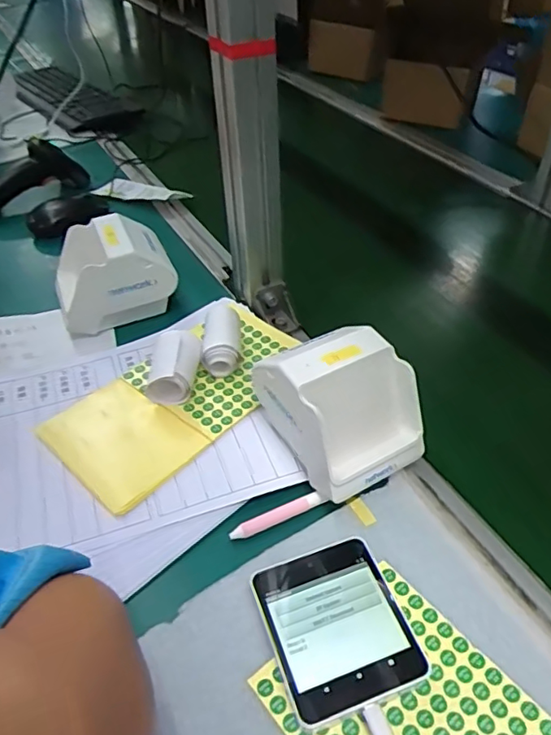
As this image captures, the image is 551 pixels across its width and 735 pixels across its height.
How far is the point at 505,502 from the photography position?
72.3 cm

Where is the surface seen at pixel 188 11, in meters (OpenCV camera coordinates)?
(-0.290, -1.192, 1.888)

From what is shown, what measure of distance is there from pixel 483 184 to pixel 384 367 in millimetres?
506

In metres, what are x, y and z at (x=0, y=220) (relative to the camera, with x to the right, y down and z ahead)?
(-0.373, -0.199, 0.764)

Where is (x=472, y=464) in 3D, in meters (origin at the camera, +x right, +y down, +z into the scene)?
(0.259, 0.128, 0.740)

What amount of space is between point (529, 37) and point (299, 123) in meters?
0.515

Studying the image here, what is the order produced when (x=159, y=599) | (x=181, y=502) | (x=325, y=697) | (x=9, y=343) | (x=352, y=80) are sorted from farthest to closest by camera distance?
(x=352, y=80) → (x=9, y=343) → (x=181, y=502) → (x=159, y=599) → (x=325, y=697)

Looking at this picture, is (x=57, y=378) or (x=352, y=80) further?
(x=352, y=80)

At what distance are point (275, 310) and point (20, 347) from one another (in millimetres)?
268

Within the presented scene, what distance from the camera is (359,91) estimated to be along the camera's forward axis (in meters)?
1.200

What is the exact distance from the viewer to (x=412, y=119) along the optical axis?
0.990 meters

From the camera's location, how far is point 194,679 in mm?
345

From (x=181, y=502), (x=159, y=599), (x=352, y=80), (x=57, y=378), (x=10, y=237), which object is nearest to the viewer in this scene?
(x=159, y=599)

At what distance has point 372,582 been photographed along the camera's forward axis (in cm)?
36.9

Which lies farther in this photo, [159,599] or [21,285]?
[21,285]

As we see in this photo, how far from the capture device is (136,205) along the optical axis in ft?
2.662

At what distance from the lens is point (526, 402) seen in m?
0.713

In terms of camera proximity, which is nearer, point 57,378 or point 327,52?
point 57,378

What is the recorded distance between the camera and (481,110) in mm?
1187

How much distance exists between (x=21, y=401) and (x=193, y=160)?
605 millimetres

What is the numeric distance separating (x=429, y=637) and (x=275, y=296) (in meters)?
0.356

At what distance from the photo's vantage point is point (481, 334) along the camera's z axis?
2.548 feet

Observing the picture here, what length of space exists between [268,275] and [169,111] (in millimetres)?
731
